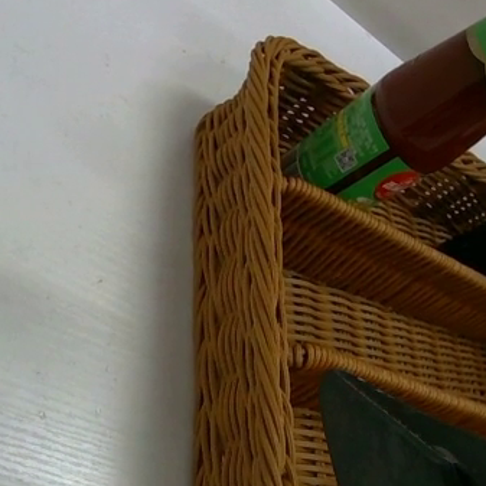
- Tell me the sideways offset of the red sauce bottle @ (433, 107) relative to the end effector. Measure in meters.
- 0.121 m to the right
- Tell me the sideways offset of the wicker tray @ (315, 284) relative to the end effector. Measure in meters.
- 0.089 m to the right
- How far should I advance the hand so its fingertips are level with the red sauce bottle @ (433, 107), in meters?
- 0.148 m
